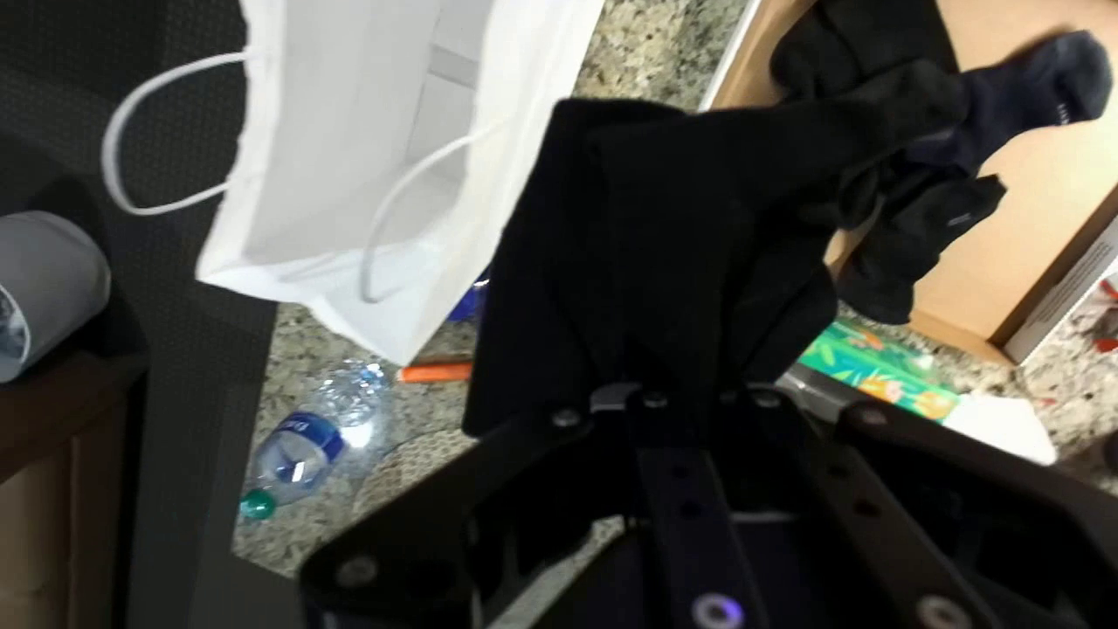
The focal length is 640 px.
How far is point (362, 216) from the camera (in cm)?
56.3
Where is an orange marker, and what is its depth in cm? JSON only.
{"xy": [440, 372], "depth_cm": 65.3}
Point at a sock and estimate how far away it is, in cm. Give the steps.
Pixel: (910, 237)
Edge pixels: (883, 210), (939, 253)
Apparent span = sqrt((939 - 883)^2 + (253 - 210)^2) = 71 px
True span ≈ 7.3 cm
Distance from the camera = focal length * true span / apparent span = 640 * 7.3 / 71 = 65.8 cm
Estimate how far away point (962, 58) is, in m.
0.572
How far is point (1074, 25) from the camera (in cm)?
54.8
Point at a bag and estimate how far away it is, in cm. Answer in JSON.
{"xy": [362, 212], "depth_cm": 56.9}
